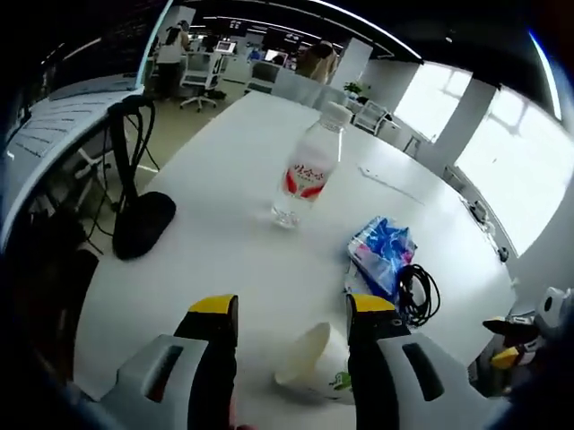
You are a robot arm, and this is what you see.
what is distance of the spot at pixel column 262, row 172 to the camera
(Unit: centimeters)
Around 34.2cm
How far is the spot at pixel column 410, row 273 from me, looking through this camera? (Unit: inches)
Around 10.3in
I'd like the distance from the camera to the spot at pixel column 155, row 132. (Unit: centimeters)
Around 152.8cm
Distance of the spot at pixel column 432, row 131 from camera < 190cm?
Nope
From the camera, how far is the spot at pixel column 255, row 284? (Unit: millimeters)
Around 197mm
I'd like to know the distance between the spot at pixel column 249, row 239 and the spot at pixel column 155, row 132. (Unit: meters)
Around 2.149m
